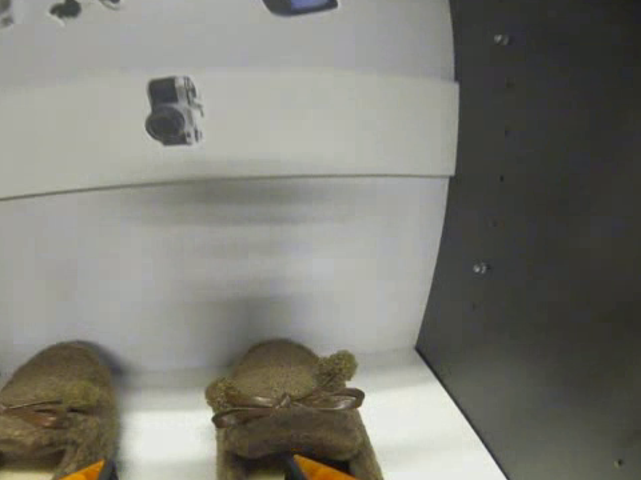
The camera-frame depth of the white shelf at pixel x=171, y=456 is 0.21 m.
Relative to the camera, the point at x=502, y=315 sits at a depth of 0.23 m.
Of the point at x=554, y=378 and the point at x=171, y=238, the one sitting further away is the point at x=171, y=238.
